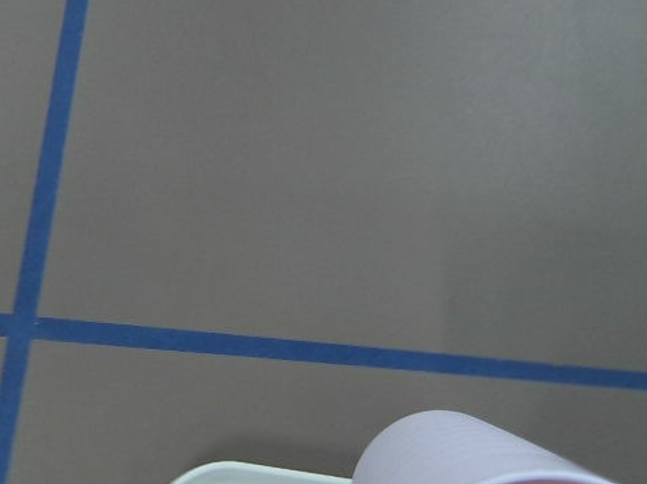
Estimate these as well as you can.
[request] Less than 10 centimeters between the lens and point (7, 291)? (Y/N)
[reply] N
[request] In three-dimensional space, how far apart are point (609, 98) and point (7, 291)? Reply in plain English.
[reply] 34.1 centimeters
[request] Of the two, point (25, 198) and point (609, 98), which one is farther back? Reply in plain English.
[reply] point (609, 98)
[request] I want to know how far point (103, 210) is from the camera. Reply in plain English.
[reply] 29.6 centimeters or so.
[request] What's the depth to point (493, 314)? Reply in plain English.
[reply] 33.5 centimeters or so.
[request] Tell me how far into the scene point (341, 334) sits, measured from the camera. Reply in plain English.
[reply] Roughly 31.3 centimeters.
[request] depth from camera for point (116, 250)
Reply in plain English.
[reply] About 29.4 centimeters from the camera.
